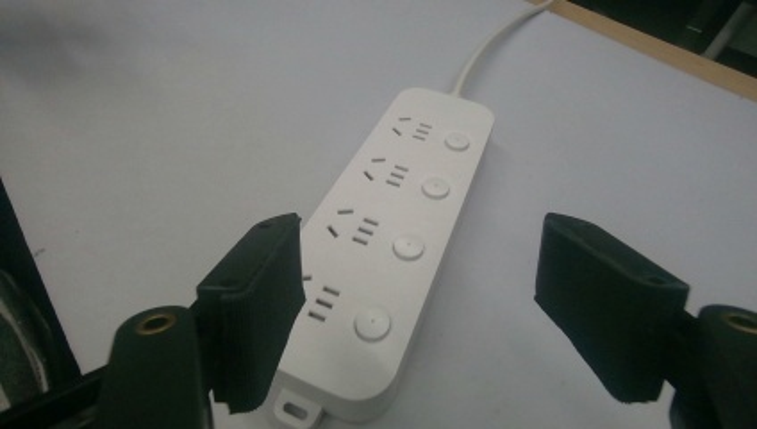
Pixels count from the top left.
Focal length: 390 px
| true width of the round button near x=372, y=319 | 1.4 cm |
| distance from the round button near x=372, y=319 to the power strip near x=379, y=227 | 4.8 cm |
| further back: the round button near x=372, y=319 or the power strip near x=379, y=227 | the power strip |
